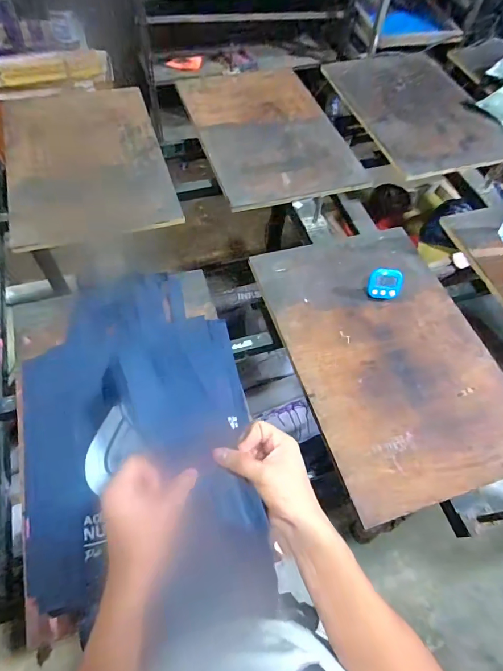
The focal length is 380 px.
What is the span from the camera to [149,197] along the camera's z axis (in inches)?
40.72

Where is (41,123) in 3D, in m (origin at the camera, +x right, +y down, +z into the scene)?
(-0.621, -0.617, 1.162)

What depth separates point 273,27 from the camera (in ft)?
7.354

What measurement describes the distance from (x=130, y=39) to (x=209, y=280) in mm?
1342

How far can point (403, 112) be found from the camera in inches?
53.09

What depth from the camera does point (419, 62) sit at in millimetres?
1447

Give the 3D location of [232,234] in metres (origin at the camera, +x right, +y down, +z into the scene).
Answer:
(-0.110, -0.557, 2.204)

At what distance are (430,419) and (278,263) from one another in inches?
18.21

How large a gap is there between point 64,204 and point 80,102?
44.7cm

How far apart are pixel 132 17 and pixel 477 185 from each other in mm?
1991

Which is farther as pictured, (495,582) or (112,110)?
(495,582)

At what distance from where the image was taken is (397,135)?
131.5 cm

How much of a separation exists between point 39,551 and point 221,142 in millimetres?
1075

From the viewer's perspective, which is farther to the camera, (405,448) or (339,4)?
(339,4)

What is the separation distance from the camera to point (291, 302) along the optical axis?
2.737 feet

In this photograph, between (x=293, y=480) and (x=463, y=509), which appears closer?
(x=293, y=480)

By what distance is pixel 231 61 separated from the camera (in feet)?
7.649

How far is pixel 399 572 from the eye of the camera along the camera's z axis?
54.39 inches

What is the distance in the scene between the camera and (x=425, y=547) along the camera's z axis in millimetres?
1417

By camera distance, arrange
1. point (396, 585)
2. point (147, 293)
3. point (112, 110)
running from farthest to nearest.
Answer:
1. point (396, 585)
2. point (112, 110)
3. point (147, 293)

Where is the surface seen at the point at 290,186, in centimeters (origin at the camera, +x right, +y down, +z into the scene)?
(10.3, -39.0, 105.5)

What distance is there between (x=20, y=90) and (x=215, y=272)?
3.958 feet

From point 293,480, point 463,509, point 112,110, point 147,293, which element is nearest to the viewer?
point 293,480
